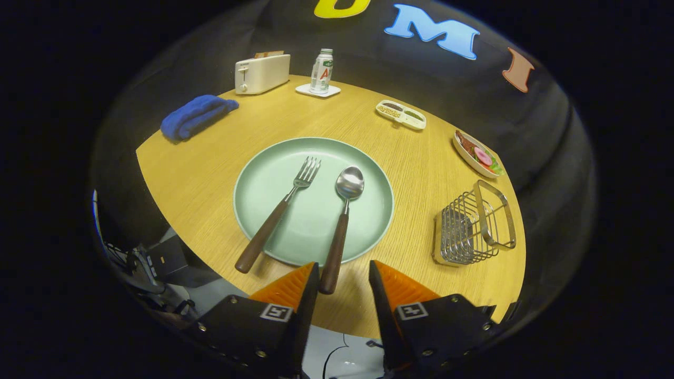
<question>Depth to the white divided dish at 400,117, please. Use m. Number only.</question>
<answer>0.428</answer>
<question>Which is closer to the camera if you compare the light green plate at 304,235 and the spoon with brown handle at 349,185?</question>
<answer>light green plate</answer>
